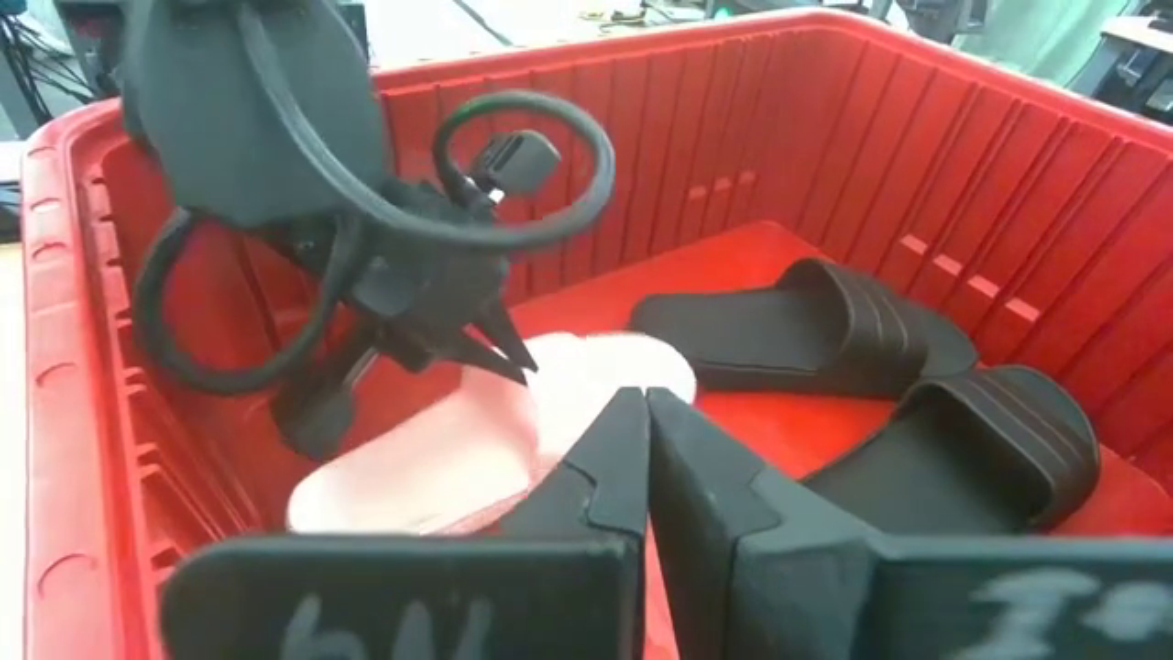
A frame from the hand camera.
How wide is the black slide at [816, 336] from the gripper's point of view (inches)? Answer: 4.1 in
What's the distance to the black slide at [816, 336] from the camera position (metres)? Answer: 0.453 m
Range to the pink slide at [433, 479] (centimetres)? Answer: 32.0 cm
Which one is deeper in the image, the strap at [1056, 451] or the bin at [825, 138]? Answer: The bin
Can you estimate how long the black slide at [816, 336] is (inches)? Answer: 10.4 in
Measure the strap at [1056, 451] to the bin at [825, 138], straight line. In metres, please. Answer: 0.317 m
